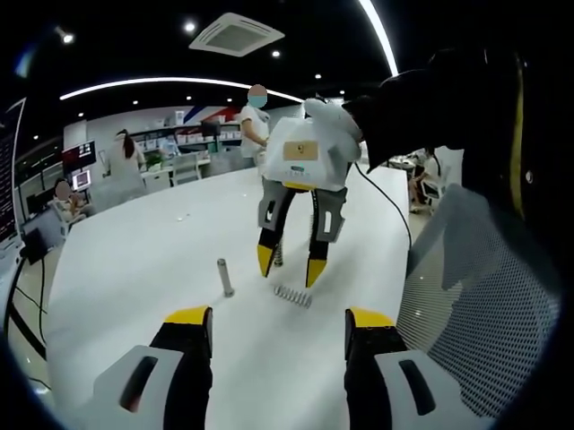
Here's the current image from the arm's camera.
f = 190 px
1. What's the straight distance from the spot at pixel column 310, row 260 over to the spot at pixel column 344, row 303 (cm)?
8.2
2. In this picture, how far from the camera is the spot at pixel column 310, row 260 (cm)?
21.9
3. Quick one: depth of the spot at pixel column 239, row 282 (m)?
0.276
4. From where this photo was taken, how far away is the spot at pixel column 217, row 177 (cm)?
119.2
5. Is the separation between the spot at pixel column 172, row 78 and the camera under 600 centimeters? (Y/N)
Y
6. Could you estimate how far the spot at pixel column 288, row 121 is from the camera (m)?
0.141
